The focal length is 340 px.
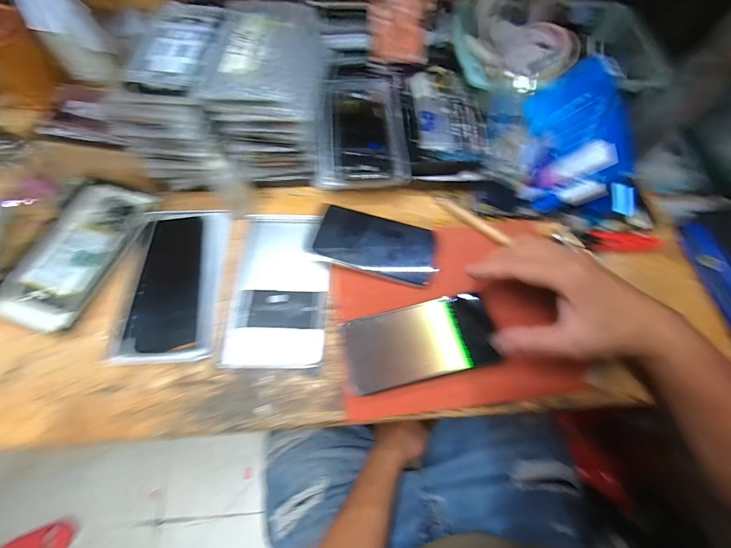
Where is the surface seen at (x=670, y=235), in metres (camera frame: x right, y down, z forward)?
(0.368, -0.046, 0.406)

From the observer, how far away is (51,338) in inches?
13.75

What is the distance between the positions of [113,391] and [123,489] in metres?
0.789

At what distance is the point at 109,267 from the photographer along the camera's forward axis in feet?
1.274

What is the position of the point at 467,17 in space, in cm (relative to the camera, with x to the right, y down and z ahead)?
(14.8, -37.3, 48.9)

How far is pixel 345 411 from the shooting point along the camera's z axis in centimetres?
32.6

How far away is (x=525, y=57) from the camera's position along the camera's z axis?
46.8 cm

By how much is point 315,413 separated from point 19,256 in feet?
1.281

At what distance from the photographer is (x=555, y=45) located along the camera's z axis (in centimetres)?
44.1

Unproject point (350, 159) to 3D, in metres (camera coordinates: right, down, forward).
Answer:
(-0.019, -0.139, 0.406)

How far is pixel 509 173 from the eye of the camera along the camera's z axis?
0.445 metres

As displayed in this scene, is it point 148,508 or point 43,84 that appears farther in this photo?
point 148,508

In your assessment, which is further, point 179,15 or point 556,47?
point 556,47

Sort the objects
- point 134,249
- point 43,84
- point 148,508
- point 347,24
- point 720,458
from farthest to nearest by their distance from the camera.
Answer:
1. point 148,508
2. point 43,84
3. point 347,24
4. point 134,249
5. point 720,458

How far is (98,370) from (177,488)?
2.445 ft

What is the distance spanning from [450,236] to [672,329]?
215 millimetres

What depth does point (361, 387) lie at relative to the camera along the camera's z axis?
1.090ft

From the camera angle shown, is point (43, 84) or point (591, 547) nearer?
point (43, 84)

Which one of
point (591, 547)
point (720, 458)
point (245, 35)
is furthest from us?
point (591, 547)

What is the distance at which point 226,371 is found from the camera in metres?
0.343

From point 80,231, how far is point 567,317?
1.754 ft

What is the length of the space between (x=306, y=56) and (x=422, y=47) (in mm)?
169

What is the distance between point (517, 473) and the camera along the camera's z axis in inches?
17.25
